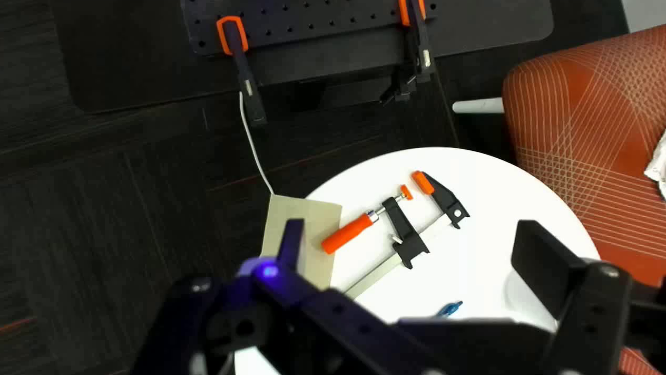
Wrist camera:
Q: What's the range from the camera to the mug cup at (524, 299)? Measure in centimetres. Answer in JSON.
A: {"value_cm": 54.4}
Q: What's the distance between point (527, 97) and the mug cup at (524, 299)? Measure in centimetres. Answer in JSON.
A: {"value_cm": 55.5}
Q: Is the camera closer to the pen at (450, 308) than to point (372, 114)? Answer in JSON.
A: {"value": true}
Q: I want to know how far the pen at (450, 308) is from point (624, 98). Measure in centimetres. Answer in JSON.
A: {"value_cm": 72.8}
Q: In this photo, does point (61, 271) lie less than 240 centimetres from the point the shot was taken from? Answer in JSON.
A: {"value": true}
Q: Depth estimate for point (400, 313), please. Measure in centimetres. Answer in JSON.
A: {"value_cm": 58.3}
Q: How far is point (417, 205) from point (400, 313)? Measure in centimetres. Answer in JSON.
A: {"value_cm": 16.6}
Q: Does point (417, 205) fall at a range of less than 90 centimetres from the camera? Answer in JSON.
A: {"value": true}
